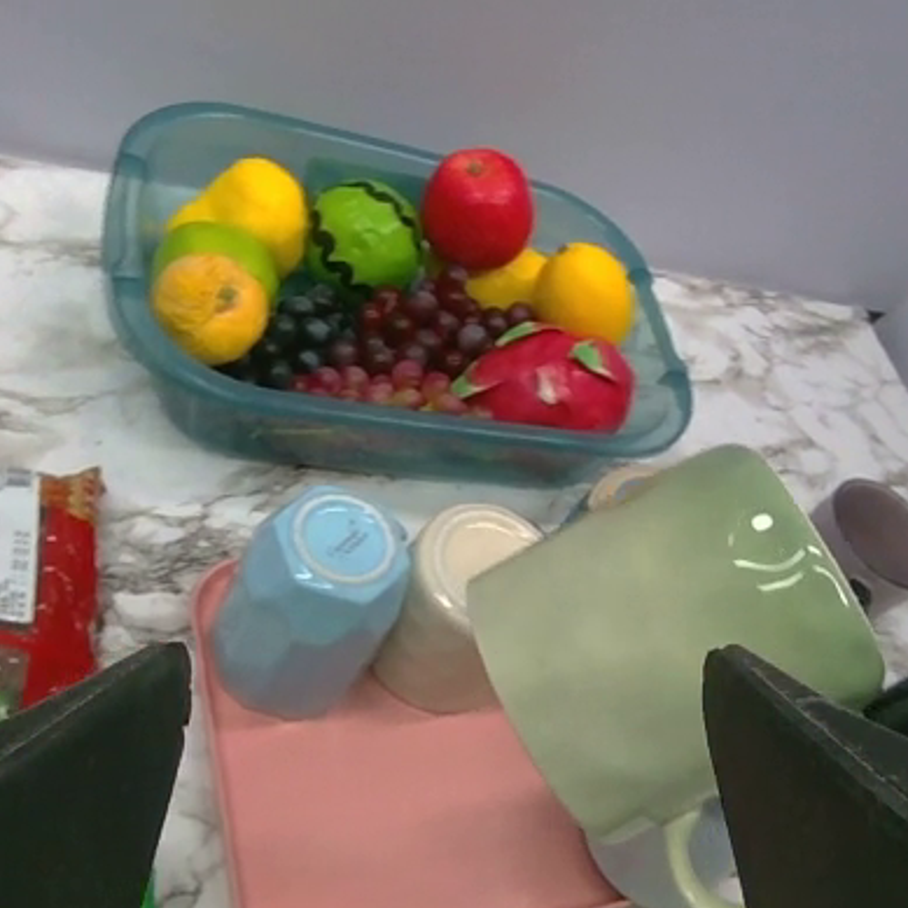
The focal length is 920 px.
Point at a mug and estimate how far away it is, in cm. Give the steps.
Position in the image: (598, 624)
Opposite edges: (525, 743), (831, 560)
Apparent span = √((831 − 525)² + (743 − 560)²) = 357 px
Actual span ≈ 8.8 cm
Distance from the camera = focal length × actual span / apparent span = 920 × 8.8 / 357 = 22.7 cm
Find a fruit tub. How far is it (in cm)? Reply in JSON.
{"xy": [178, 145], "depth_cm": 56.4}
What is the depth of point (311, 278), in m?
0.604
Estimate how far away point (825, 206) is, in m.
0.831
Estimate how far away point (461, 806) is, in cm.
48.2
